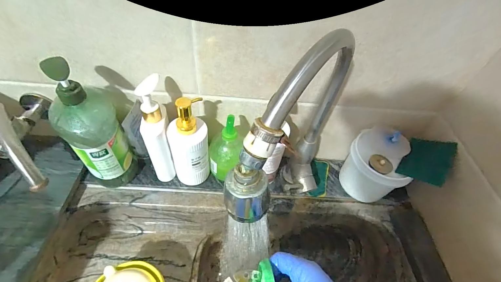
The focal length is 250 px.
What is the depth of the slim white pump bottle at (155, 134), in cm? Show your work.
Edges: (148, 76), (163, 182)
True span ≈ 20.6 cm
Span in the image = √((163 - 148)² + (182 - 76)²) = 107 px
Distance = focal length · true span / span in the image = 250 · 20.6 / 107 = 48.1 cm
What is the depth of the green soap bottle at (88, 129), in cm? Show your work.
Edges: (39, 62), (134, 175)
True span ≈ 26.5 cm
Span in the image = √((134 - 39)² + (175 - 62)²) = 148 px
Distance = focal length · true span / span in the image = 250 · 26.5 / 148 = 44.8 cm
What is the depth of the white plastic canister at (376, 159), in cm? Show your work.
Edges: (374, 126), (374, 202)
True span ≈ 16.3 cm
Span in the image = 202 - 126 = 76 px
Distance = focal length · true span / span in the image = 250 · 16.3 / 76 = 53.6 cm
